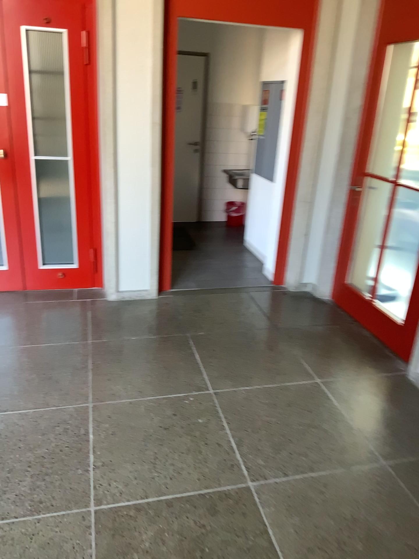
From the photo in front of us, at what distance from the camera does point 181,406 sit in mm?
2514

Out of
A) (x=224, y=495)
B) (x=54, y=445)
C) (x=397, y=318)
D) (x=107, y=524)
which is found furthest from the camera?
(x=397, y=318)

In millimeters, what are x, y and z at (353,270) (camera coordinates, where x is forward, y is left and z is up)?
(3754, -1172, 21)

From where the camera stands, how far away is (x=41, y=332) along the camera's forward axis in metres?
3.18

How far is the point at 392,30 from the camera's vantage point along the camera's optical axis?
314 cm

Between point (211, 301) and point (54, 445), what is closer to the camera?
point (54, 445)

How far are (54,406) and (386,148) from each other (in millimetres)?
2854

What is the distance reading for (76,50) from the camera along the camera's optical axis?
3.32m

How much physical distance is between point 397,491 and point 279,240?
242 cm

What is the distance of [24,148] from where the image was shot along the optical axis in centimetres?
343

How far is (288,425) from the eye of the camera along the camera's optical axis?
241cm

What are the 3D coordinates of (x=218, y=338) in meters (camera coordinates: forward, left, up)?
(3.25, -0.07, -0.45)

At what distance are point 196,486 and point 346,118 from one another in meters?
2.83

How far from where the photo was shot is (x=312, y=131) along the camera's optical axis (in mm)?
3811

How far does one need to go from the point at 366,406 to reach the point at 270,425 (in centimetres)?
60

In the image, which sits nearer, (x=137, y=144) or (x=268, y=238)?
(x=137, y=144)

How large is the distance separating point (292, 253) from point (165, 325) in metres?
1.40

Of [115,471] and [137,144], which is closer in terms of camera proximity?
[115,471]

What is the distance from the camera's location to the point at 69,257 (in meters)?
4.15

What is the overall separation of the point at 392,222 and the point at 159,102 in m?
1.85

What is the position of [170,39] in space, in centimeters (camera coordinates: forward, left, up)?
(323, 27, 163)

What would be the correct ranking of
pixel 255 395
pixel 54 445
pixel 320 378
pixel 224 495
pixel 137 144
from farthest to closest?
1. pixel 137 144
2. pixel 320 378
3. pixel 255 395
4. pixel 54 445
5. pixel 224 495

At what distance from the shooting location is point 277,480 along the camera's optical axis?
207cm
